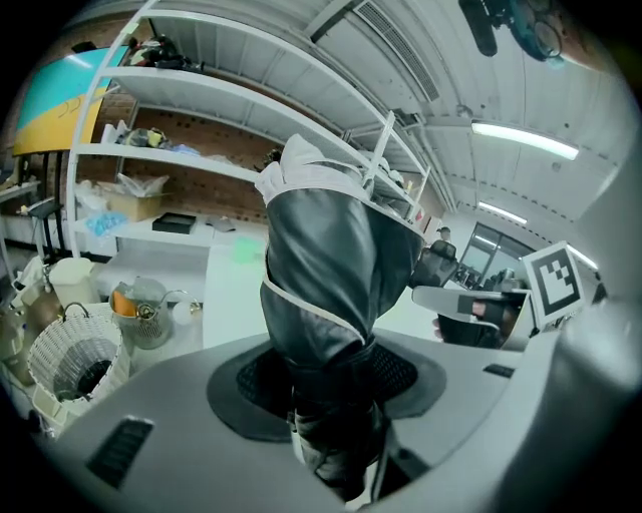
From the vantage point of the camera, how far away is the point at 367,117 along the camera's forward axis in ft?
3.386

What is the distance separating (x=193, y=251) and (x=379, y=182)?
5.748ft

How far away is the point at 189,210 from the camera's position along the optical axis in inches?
42.46

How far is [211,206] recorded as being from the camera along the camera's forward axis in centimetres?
117.9

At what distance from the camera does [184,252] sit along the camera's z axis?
65.5 centimetres

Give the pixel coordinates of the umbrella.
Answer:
(330, 261)

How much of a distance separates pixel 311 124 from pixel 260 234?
2.820 feet

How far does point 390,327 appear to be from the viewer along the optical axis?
34.2cm

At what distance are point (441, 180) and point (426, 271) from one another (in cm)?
249.3

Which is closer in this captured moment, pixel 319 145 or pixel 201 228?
pixel 201 228

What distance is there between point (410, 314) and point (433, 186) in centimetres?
416.9

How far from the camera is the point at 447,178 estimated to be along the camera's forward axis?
2865 millimetres

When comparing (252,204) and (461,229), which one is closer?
(252,204)

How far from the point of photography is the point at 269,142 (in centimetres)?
118.3

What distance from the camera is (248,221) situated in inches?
55.83

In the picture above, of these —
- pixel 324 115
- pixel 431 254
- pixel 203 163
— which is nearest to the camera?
pixel 203 163

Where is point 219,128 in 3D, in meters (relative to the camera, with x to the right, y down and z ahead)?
(-0.877, -1.062, 0.909)

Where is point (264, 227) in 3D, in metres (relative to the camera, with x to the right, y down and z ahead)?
(-0.564, -0.253, 1.388)
